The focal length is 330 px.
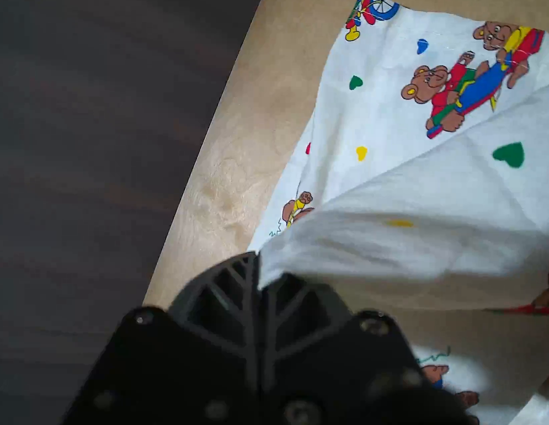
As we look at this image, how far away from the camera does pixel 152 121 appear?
825mm

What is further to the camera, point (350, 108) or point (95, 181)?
point (95, 181)

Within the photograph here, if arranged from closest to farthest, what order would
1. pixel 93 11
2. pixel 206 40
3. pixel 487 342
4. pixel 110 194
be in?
pixel 487 342
pixel 93 11
pixel 206 40
pixel 110 194

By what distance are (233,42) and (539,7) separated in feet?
2.729

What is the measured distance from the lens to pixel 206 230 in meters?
0.340

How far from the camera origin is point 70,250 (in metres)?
0.875

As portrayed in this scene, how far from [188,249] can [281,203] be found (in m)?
0.166

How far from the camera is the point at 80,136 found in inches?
29.46

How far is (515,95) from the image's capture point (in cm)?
13.4

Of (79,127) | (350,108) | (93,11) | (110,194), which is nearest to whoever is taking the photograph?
(350,108)

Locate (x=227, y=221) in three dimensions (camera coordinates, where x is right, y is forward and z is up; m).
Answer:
(-0.045, 0.312, -0.010)

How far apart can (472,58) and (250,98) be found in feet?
0.700

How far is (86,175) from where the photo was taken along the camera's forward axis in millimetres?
801

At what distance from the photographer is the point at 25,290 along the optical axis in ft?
2.803

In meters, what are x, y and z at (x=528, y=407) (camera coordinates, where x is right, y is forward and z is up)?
(0.103, 0.116, -0.082)

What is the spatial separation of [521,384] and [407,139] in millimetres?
129

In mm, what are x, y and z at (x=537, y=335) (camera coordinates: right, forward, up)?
(104, 118, -51)

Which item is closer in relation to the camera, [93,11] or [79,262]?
[93,11]

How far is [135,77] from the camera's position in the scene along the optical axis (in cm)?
75.0

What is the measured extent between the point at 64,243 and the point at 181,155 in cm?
41.1

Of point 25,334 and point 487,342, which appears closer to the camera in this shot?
point 487,342

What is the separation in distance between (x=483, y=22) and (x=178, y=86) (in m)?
0.797

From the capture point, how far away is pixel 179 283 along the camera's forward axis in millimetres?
364
